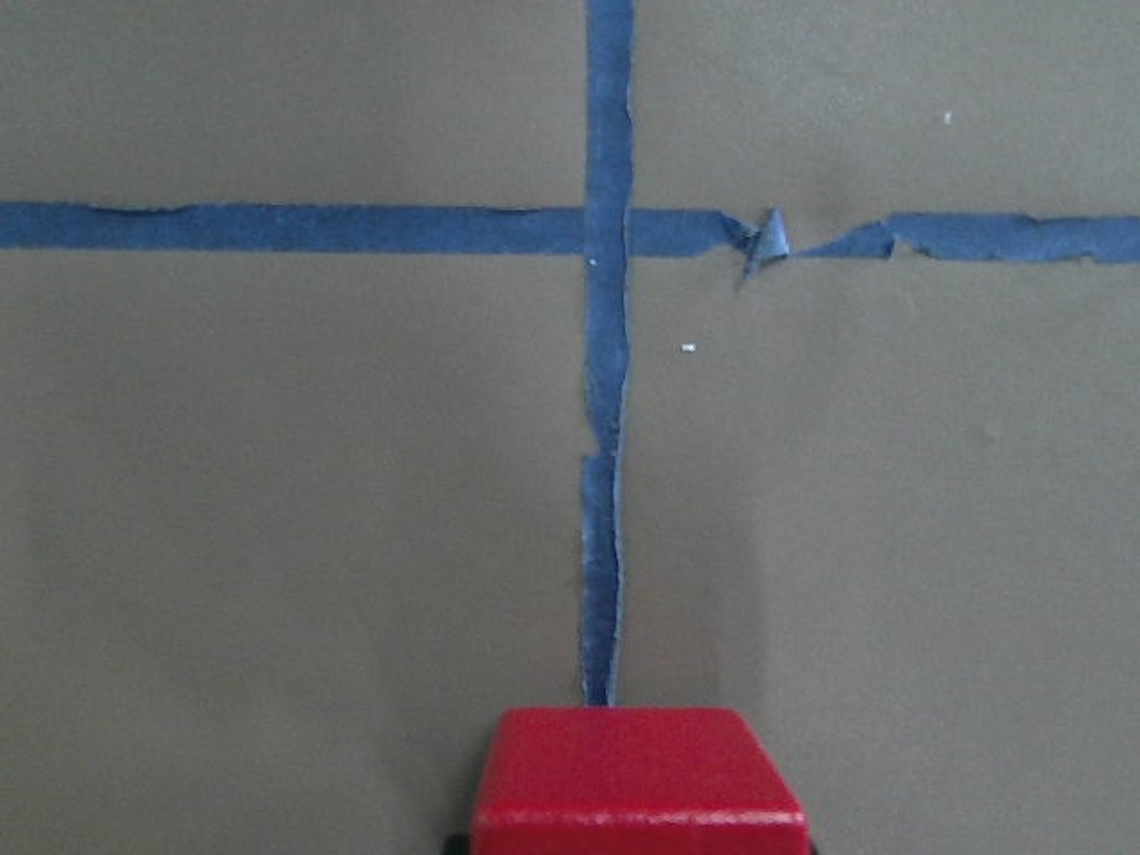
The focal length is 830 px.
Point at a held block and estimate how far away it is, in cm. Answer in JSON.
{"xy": [638, 775], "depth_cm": 13.7}
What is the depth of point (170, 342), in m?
0.18
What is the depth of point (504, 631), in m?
0.18
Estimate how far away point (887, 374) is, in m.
0.18
